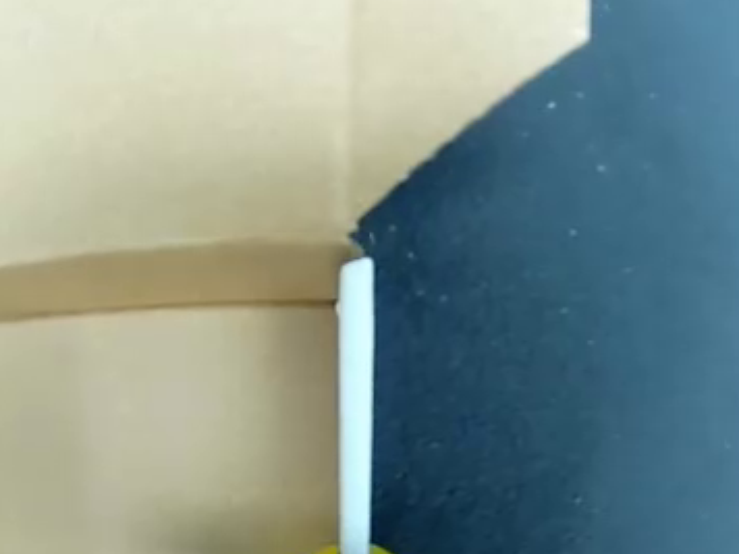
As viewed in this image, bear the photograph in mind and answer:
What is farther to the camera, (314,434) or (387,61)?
(387,61)

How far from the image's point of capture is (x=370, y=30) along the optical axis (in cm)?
13.2

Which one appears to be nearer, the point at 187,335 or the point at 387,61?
the point at 187,335

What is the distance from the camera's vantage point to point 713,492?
109 mm

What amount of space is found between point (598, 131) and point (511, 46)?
4.2 cm

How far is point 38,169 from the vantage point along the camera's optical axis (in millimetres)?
105

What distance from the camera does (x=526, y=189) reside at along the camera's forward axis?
0.124m

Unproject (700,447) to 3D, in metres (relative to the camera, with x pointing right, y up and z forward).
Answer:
(0.118, -0.050, 0.112)

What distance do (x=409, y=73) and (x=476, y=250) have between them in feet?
0.201

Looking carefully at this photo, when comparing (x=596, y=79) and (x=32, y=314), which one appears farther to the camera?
(x=596, y=79)

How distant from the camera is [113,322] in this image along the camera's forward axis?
10.4 cm

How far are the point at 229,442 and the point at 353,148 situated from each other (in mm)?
86

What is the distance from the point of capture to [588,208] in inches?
4.91

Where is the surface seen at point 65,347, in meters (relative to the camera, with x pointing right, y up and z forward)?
(-0.086, -0.015, 0.100)

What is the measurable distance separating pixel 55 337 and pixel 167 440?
0.151 ft

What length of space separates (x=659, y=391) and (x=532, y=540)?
0.207 feet

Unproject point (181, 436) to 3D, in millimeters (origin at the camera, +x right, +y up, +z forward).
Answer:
(-50, -41, 103)

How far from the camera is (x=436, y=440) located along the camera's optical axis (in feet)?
0.348

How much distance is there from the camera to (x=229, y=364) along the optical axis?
0.107m

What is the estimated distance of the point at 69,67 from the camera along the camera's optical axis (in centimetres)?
12.4

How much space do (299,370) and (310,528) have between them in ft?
0.137
